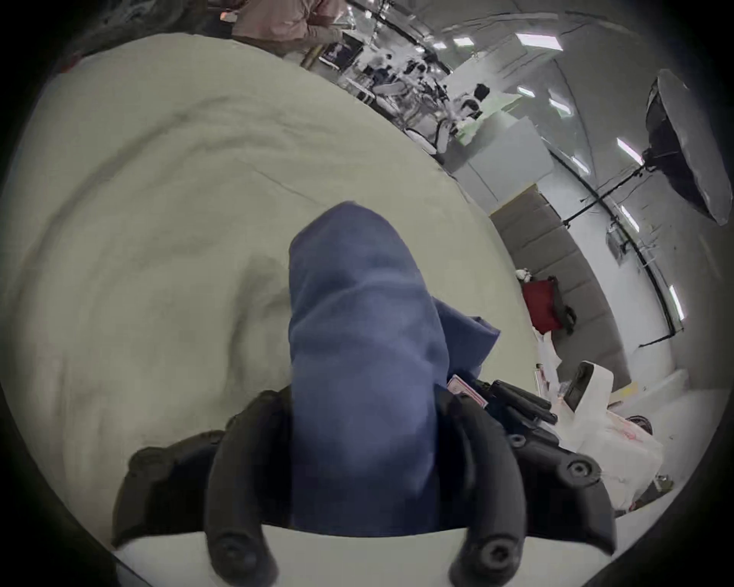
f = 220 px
Estimate the distance from the camera to point (557, 281). Reply in plain English.

The estimated depth of point (557, 281) from the camera is 2.2 feet.

Figure out whether point (550, 215) or point (461, 139) is nearer the camera. Reply in plain English.

Out of point (461, 139) and point (550, 215), closest to the camera is point (550, 215).

What's the camera's distance to point (532, 318)? Reply in plain English.

Relative to the camera, point (532, 318) sits at a depth of 2.2 feet.

distance camera point (495, 190)
Reply in plain English.

In camera coordinates, point (495, 190) has a depth of 8.8 feet.

Tell me the distance between the camera and point (487, 169). Reply in plain English.

Point (487, 169) sits 8.1 feet from the camera.

Based on this photo, what's the distance between point (487, 169) and point (550, 215)? Reply in plain English.

The estimated distance from point (550, 215) to point (487, 169) is 7.7 feet.

Guess how far point (465, 187) is from the lens. Reply in plain English.

Point (465, 187) has a depth from the camera of 9.1 feet.

